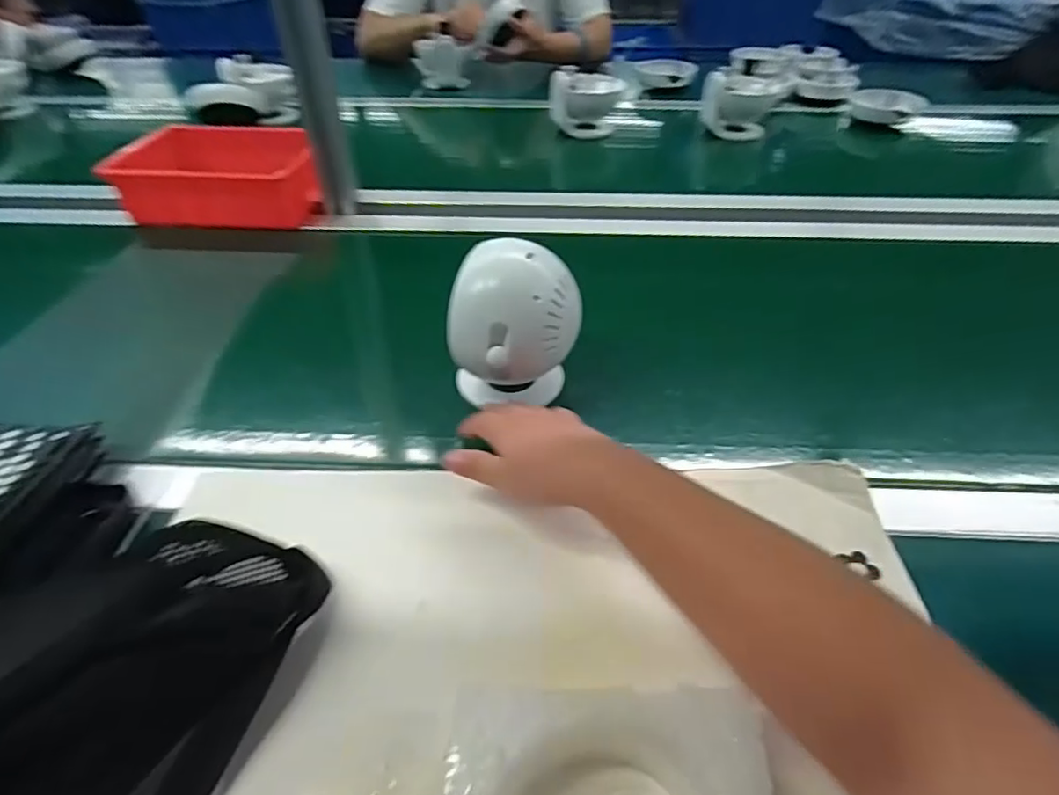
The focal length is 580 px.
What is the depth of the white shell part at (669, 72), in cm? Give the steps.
Edges: (633, 72), (699, 69)
Physical size ≈ 13.5 cm
Size in pixels = √((699 − 633)² + (72 − 69)²) = 66 px
Depth = focal length × physical size / size in pixels = 580 × 13.5 / 66 = 118.6 cm
